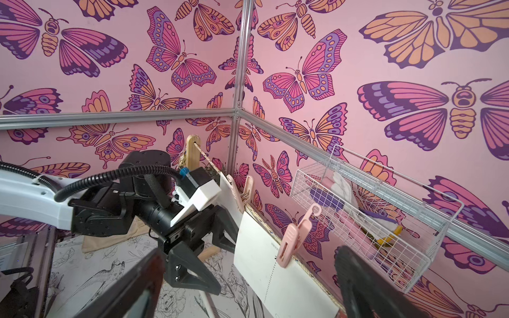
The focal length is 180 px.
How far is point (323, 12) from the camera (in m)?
0.511
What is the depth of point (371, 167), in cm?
48.0
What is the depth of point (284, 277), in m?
0.204
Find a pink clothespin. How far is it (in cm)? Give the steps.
Pixel: (295, 234)
Edge pixels: (277, 261), (315, 203)
Span in pixels = sqrt((315 - 277)**2 + (261 - 203)**2) = 69 px
True span ~ 7.6 cm
Depth = focal length * true span / span in pixels = 180 * 7.6 / 69 = 19.8 cm
